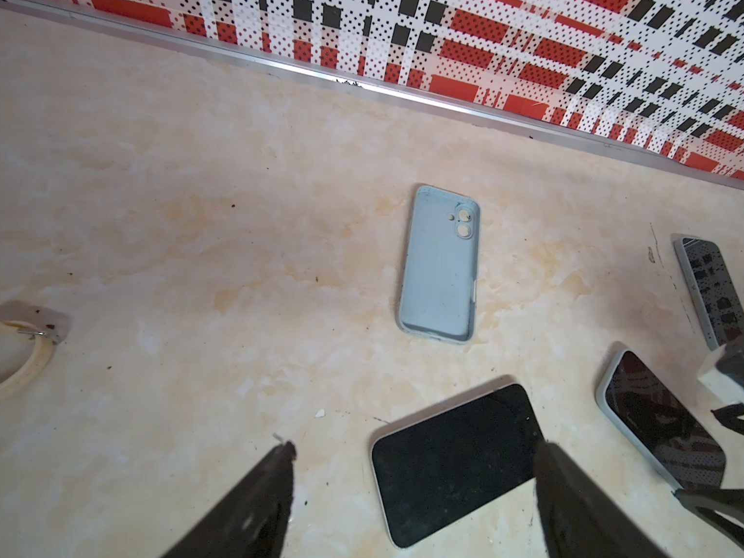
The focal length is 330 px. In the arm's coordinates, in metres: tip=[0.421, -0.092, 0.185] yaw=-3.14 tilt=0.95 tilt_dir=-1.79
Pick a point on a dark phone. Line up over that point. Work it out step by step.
Dark phone: at (445, 465)
Going straight down, the gripper lands at: (343, 453)
Offset right in the picture ≈ 0.078 m
Offset up in the picture ≈ -0.008 m
Picture right, in the arm's axes = (cos(yaw), sin(yaw)) = (cos(-3.14), sin(-3.14)) = (-1.000, -0.002)
Picture up, in the arm's axes = (-sin(yaw), cos(yaw)) = (0.002, -1.000)
Move = offset right * picture right + offset up * picture up = 0.078 * (-1.000, -0.002) + (-0.008) * (0.002, -1.000) = (-0.078, 0.008) m
New position = tip + move = (0.421, -0.092) + (-0.078, 0.008) = (0.343, -0.084) m
Length of the move = sqrt((-0.078)^2 + 0.008^2) = 0.078 m
Lined up to begin with (within 0.02 m)? 0.078 >= 0.02, so no
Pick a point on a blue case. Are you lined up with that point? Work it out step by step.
Blue case: at (436, 315)
Going straight down, the gripper lands at: (343, 453)
Offset right in the picture ≈ 0.075 m
Offset up in the picture ≈ 0.106 m
Picture right, in the arm's axes = (cos(yaw), sin(yaw)) = (cos(-3.14), sin(-3.14)) = (-1.000, -0.002)
Picture up, in the arm's axes = (-sin(yaw), cos(yaw)) = (0.002, -1.000)
Move = offset right * picture right + offset up * picture up = 0.075 * (-1.000, -0.002) + 0.106 * (0.002, -1.000) = (-0.075, -0.106) m
New position = tip + move = (0.421, -0.092) + (-0.075, -0.106) = (0.346, -0.198) m
Length of the move = sqrt((-0.075)^2 + (-0.106)^2) = 0.130 m
Lined up (within 0.02 m)? 0.130 >= 0.02, so no
